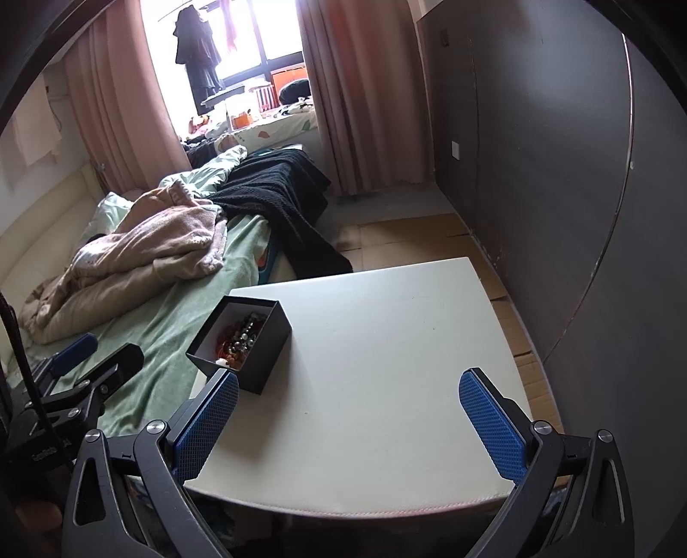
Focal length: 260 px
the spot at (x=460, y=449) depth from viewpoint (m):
0.213
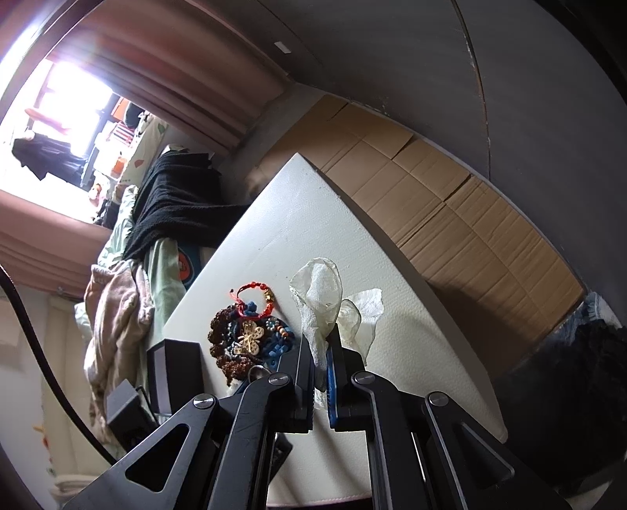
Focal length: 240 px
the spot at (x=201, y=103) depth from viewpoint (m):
1.038
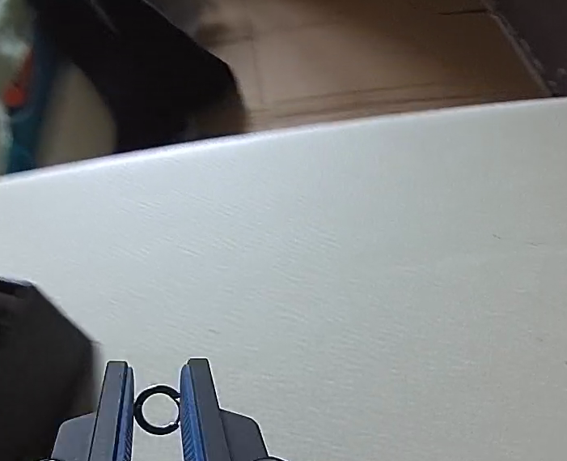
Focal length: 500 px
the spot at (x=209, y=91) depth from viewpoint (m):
0.851
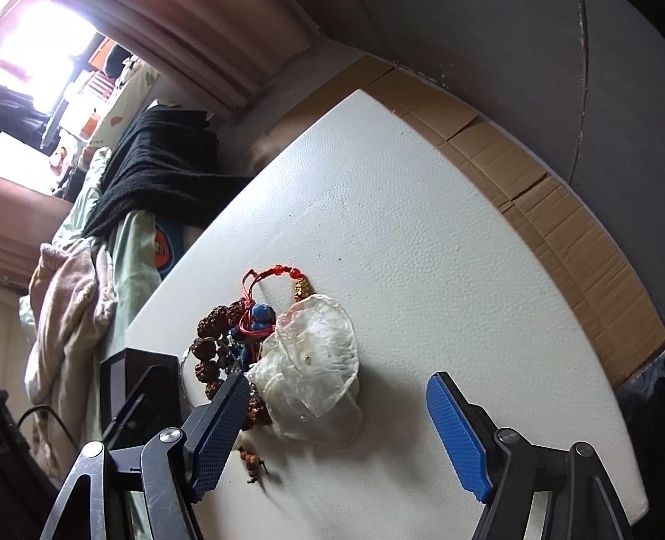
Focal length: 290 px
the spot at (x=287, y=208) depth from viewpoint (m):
0.222
